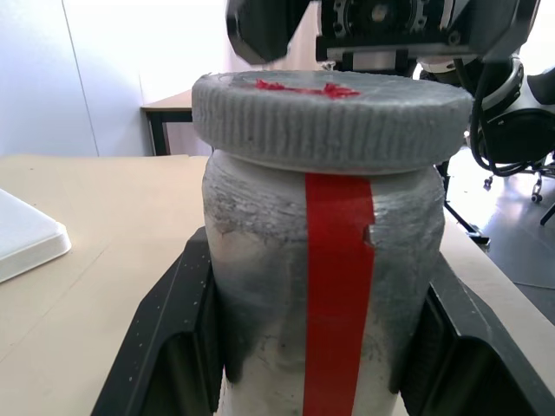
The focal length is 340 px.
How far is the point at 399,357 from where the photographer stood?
2.55 inches

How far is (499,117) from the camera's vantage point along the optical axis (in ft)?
0.980

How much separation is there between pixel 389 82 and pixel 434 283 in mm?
41

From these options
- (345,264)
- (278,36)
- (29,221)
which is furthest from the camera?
(29,221)

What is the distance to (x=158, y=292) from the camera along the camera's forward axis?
0.208 ft

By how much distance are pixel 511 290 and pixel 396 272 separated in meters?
0.312

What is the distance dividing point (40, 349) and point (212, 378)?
0.251 m

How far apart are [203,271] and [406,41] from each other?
0.133 metres

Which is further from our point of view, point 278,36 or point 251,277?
point 278,36

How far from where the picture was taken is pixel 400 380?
2.72 inches

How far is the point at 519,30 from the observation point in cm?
10.2

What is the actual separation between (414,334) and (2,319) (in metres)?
0.332

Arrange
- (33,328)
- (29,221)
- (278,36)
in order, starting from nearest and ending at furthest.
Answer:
1. (278,36)
2. (33,328)
3. (29,221)

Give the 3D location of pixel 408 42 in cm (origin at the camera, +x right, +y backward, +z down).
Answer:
(5.5, -14.4, -7.1)

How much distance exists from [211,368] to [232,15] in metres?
0.085

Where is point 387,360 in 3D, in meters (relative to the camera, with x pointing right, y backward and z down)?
(0.020, -0.063, 0.028)

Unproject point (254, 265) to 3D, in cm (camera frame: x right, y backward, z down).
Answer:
(-0.4, -5.7, 0.9)

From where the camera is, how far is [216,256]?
6.3 centimetres

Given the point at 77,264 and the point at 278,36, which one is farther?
the point at 77,264

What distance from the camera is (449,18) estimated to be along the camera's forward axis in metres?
0.134

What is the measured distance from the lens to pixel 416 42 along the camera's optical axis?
14.2cm

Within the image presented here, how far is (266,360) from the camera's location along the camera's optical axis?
0.063 meters
